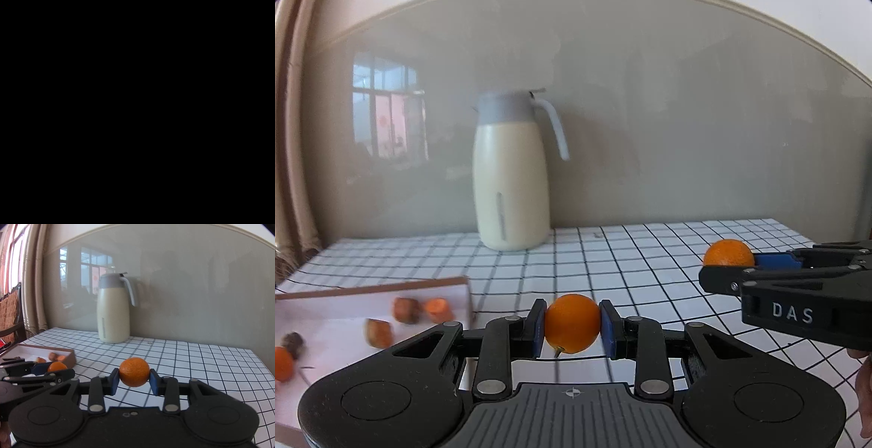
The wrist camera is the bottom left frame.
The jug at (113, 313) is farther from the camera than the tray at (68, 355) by 14 cm.
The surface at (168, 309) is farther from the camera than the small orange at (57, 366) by 34 cm.
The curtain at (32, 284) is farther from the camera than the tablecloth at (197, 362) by 23 cm.
